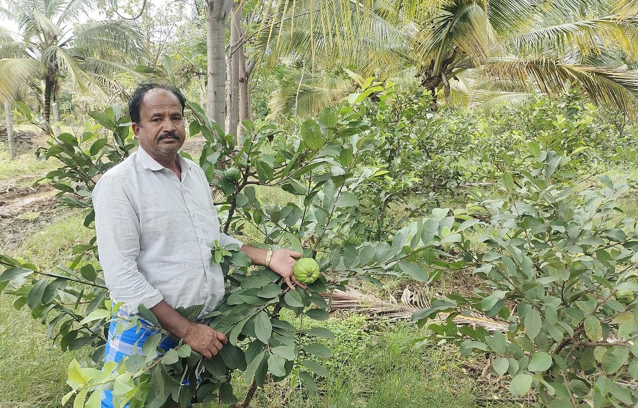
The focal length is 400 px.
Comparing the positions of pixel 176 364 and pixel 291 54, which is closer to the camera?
pixel 176 364

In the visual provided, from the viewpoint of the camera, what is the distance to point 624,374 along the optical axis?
6.70ft

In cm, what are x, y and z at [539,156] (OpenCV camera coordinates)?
(93, -20, 167)

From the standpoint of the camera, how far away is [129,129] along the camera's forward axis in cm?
166

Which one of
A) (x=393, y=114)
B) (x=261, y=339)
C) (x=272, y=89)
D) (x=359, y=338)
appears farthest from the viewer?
(x=272, y=89)

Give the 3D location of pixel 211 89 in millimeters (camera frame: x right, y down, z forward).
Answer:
(-756, -808, 2793)

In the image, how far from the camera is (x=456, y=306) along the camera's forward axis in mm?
1397

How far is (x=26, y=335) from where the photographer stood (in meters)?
2.42

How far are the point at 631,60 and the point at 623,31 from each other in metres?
5.25

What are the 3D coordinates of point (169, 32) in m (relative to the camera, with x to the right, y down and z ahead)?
(-5.99, -6.89, 15.91)

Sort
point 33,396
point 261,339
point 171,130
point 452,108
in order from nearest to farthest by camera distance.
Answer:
point 261,339, point 171,130, point 33,396, point 452,108

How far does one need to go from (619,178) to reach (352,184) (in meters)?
1.10

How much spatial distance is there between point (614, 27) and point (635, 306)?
6.16 m

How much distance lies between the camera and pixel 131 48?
41.6ft

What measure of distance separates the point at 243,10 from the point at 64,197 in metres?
5.87

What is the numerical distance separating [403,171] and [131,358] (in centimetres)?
261

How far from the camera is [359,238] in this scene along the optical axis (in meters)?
2.88

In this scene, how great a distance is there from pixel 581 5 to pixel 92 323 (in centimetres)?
727

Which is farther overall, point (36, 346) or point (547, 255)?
point (36, 346)

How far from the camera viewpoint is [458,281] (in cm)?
337

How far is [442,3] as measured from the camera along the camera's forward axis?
5.14m

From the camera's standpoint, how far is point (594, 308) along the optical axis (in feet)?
3.82

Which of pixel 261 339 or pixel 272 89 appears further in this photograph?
pixel 272 89
